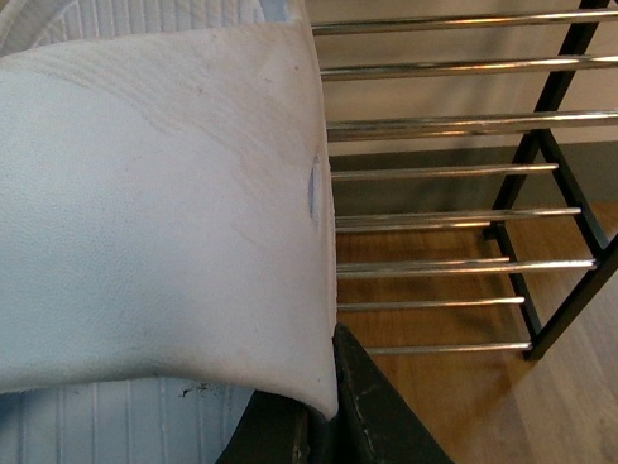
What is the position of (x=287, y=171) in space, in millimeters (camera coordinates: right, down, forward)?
(-4, -11, 89)

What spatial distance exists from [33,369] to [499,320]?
634 millimetres

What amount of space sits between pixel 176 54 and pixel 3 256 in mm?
45

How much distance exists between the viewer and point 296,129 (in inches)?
3.75

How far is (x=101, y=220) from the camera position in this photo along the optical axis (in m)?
0.075

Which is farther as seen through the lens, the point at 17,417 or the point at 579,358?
the point at 579,358

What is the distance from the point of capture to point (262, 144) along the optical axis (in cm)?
8.8

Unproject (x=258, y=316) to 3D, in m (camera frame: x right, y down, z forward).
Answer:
(-0.007, 0.012, 0.074)

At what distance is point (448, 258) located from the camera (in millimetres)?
688

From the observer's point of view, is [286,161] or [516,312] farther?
[516,312]

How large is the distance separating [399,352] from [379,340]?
30 mm

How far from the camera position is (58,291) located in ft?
0.229

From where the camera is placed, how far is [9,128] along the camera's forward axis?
0.275 feet

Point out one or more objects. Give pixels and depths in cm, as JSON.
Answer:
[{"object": "pale blue slipper", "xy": [127, 209], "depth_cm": 7.6}]

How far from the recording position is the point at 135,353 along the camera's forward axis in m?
0.066

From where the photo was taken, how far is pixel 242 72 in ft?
0.305

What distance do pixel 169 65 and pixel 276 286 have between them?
0.044 metres

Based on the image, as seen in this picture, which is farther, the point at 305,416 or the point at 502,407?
the point at 502,407
